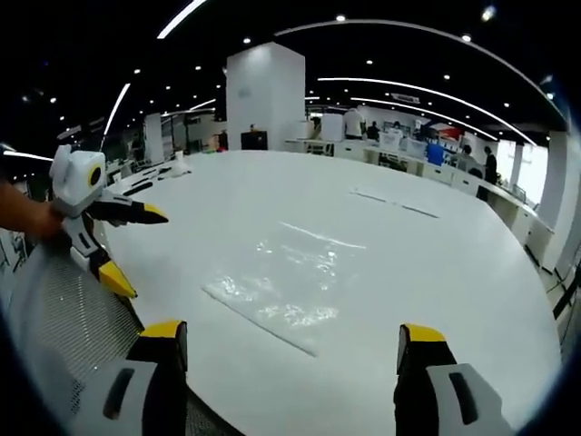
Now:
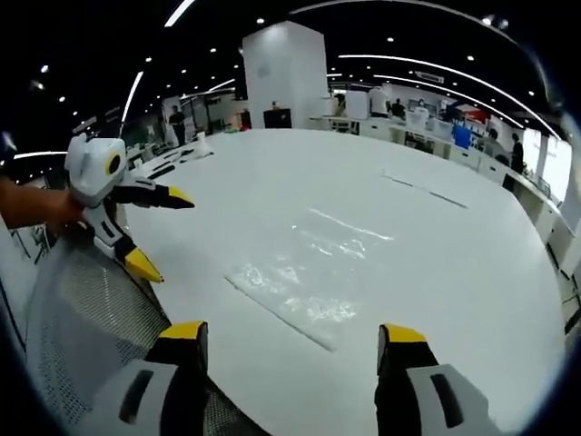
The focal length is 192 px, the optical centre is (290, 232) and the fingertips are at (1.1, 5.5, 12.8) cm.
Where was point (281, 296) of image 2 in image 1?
[258, 304]
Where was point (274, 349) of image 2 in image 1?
[253, 355]
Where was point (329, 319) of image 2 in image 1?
[307, 324]
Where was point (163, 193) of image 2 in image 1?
[139, 209]
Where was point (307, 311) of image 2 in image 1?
[284, 318]
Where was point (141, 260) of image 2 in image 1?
[115, 272]
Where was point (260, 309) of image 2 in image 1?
[237, 317]
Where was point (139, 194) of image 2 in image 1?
[115, 212]
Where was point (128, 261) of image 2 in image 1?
[102, 272]
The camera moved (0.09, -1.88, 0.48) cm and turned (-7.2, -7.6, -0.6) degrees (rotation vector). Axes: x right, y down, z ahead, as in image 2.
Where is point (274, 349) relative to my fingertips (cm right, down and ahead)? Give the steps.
In image 1: (253, 355)
Lens distortion: too large to triangulate
Depth: about 16.9 cm
Right of the camera: about -1.6 cm
Down from the camera: about 11.9 cm
From the fingertips = (right, down, depth) - fingertips = (-1.6, 11.9, 16.9) - (1.1, 5.5, 12.8) = (-2.7, 6.4, 4.1) cm
Between the fingers? no
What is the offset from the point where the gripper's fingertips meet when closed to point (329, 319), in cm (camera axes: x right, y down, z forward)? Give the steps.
In image 1: (307, 324)
Lens distortion: small
Corrected for the turn = (307, 324) rotated by (7.2, 7.6, 0.6) degrees = (331, 298)
Parallax in y = 298 - 319 = -21 px
Pixels from centre = 298 - 232 = 66 px
Depth = (focal length * move down - pixels from centre * move ahead) / parallax = (192 * (-1.88) - 66 * 0.48) / (-21) = (-360.96 - 31.68) / (-21) = -392.64 / (-21) = 18.7 cm
Right of the camera: about 4.1 cm
Down from the camera: about 9.3 cm
From the fingertips = (right, down, depth) - fingertips = (4.1, 9.3, 18.7) - (1.1, 5.5, 12.8) = (3.0, 3.8, 5.9) cm
Between the fingers? no
